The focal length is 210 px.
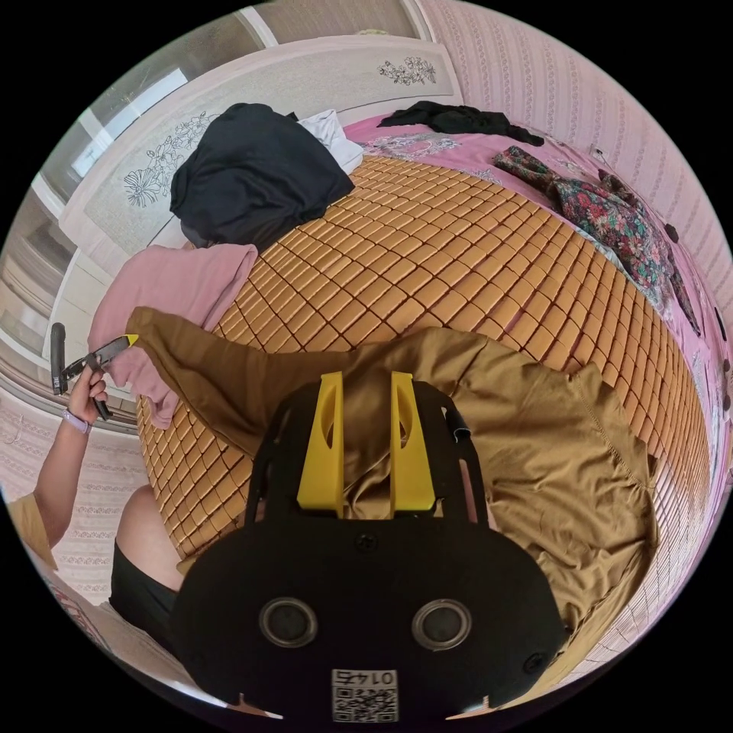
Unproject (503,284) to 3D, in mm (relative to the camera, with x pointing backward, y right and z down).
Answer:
(-217, 166, -108)

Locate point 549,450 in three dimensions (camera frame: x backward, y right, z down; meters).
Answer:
(-0.140, 0.160, 0.068)

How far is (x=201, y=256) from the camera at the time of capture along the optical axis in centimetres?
31.9

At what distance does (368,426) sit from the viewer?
195 mm

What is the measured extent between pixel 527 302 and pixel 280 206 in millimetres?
461

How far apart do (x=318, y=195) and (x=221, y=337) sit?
33.2cm

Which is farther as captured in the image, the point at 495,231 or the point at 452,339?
the point at 495,231

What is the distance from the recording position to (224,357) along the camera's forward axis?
275mm

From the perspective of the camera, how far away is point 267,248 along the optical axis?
1.157 feet

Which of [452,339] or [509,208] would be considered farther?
[509,208]

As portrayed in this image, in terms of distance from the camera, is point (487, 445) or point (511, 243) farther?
point (511, 243)

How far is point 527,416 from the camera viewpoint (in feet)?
0.515

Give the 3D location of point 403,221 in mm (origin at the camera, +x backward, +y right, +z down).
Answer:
(-288, 57, -240)

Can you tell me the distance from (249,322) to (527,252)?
42.3cm

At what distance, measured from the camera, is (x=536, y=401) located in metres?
0.158

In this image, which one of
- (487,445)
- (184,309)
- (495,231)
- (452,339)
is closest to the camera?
(487,445)

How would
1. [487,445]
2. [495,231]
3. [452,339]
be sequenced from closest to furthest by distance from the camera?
[487,445] < [452,339] < [495,231]

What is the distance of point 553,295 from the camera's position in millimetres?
198

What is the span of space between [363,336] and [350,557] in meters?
0.213

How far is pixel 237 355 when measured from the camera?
0.896 ft

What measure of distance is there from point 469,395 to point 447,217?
0.930ft

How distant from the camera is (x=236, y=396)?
252mm

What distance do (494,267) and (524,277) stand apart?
4.3cm
